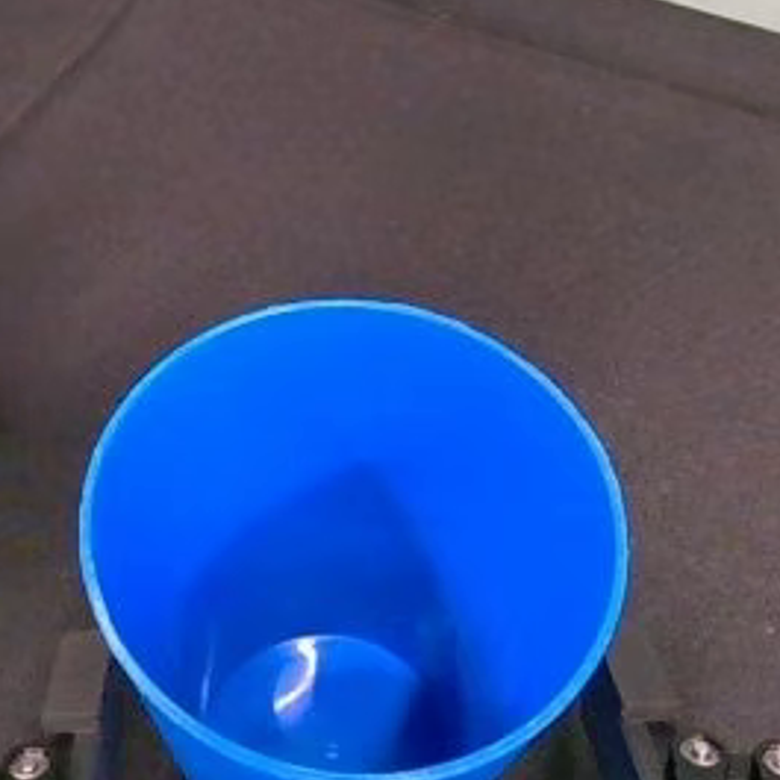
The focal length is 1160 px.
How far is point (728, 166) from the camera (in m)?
0.293
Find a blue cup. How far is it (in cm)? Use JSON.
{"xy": [357, 525], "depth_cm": 18.0}
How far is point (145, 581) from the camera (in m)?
0.161
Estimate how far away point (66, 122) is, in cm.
30.3
